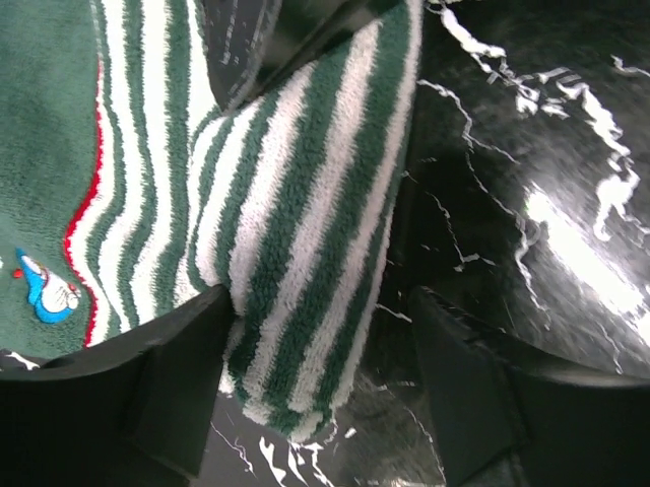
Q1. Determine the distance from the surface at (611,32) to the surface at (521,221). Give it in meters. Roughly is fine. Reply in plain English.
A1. The estimated distance from the surface at (521,221) to the surface at (611,32) is 0.06 meters.

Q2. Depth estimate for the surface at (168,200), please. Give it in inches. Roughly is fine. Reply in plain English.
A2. The surface at (168,200) has a depth from the camera of 6 inches.

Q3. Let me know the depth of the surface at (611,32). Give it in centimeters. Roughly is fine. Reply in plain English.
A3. The surface at (611,32) is at a depth of 12 centimeters.

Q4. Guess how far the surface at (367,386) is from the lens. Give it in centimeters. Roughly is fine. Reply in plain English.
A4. The surface at (367,386) has a depth from the camera of 17 centimeters.

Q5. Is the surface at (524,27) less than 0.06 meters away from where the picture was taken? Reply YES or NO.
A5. NO.

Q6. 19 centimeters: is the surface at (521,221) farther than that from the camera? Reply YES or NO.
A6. NO.

